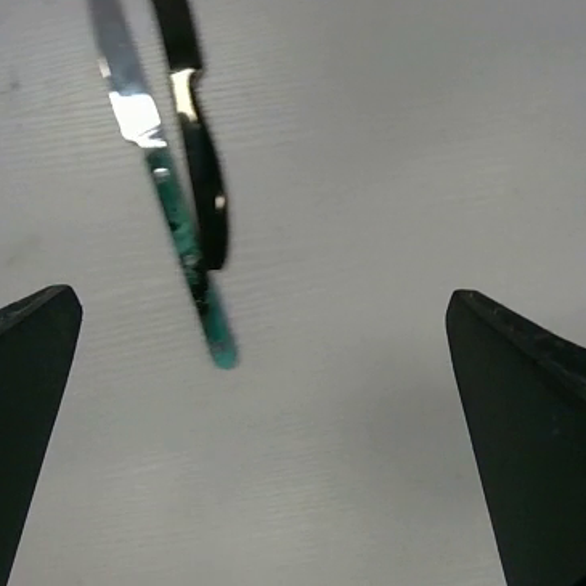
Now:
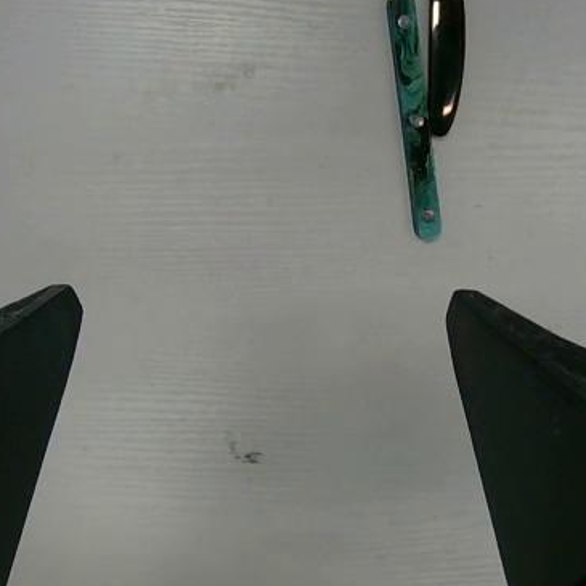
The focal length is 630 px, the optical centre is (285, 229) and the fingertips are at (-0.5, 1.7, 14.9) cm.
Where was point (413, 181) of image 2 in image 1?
[201, 316]
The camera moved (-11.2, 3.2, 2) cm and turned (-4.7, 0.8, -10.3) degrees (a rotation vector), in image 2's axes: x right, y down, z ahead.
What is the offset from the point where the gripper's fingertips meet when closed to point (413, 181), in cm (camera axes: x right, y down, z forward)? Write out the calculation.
In image 1: (201, 316)
Lens distortion: small
Corrected for the turn = (201, 316) rotated by (4.7, -0.8, 10.3) degrees = (183, 247)
Shift in x = 183 - 413 = -230 px
Pixels from centre = 183 - 285 = -102 px
Depth = (focal length × move right - pixels from centre × move ahead) / shift = (630 × (-11.2) - (-102) × 2) / (-230) = (-7056 - (-204)) / (-230) = -6852 / (-230) = 29.8 cm
Right of the camera = (x - centre x) × depth / focal length = (413 - 285) × 29.8 / 630 = 6.1 cm
Down from the camera = (y - centre y) × depth / focal length = (181 - 229) × 29.8 / 630 = -2.3 cm
Offset = (right, down, depth) - fingertips = (6.1, -2.3, 29.8) - (-0.5, 1.7, 14.9) = (6.6, -4.0, 14.9) cm
If I closed now, would that point be between the fingertips? no
